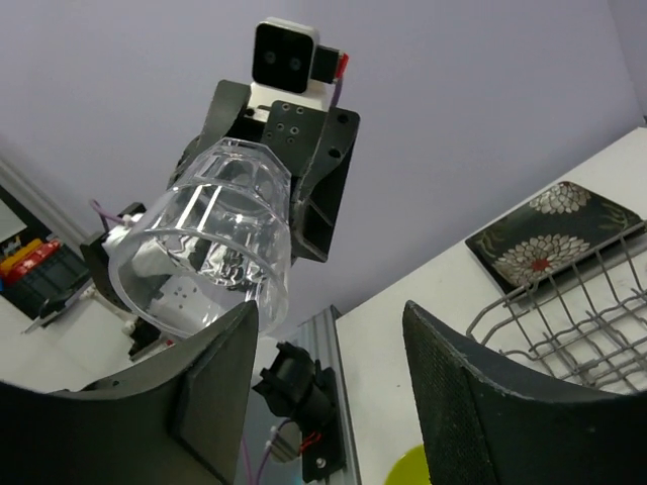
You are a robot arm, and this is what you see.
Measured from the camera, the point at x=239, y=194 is 14.3 cm away.
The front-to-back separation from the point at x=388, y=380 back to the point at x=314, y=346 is 18.6 cm.
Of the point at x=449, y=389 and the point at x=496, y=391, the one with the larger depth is the point at x=449, y=389.
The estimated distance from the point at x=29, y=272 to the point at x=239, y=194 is 316.5 cm.
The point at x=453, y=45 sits 69.6 cm from the camera.
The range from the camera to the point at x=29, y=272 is 261.2 cm.
